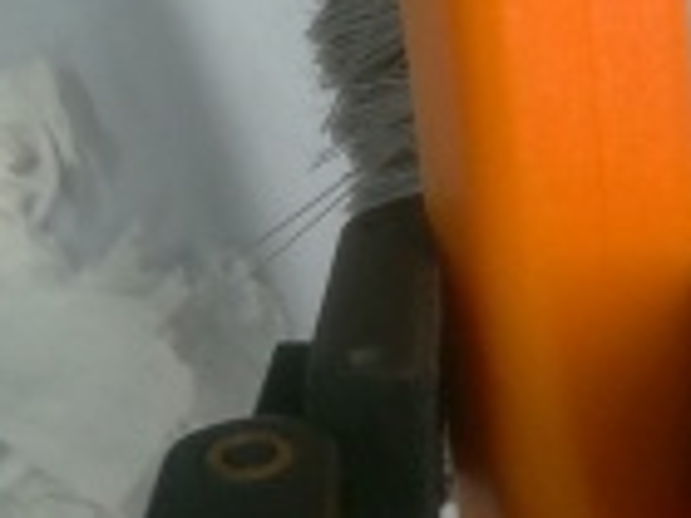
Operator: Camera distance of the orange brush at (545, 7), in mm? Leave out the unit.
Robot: 83
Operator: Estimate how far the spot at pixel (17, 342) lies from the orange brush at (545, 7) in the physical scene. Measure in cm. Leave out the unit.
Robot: 13.7
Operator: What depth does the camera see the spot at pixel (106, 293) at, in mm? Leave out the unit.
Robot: 200
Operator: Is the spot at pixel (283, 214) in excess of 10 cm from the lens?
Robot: yep
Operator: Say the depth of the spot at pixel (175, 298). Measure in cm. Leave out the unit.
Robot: 20.2
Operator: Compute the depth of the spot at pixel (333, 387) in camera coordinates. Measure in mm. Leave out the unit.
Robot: 76
